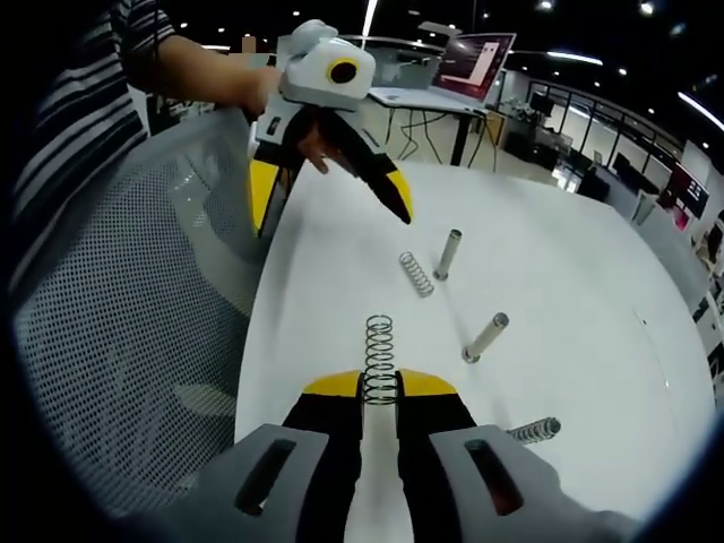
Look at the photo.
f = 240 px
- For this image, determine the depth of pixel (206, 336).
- 17.5 cm
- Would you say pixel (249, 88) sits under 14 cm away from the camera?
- No
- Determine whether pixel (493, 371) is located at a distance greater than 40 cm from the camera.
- No
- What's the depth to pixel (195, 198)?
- 19.7 cm
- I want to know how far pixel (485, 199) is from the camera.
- 40.9 cm
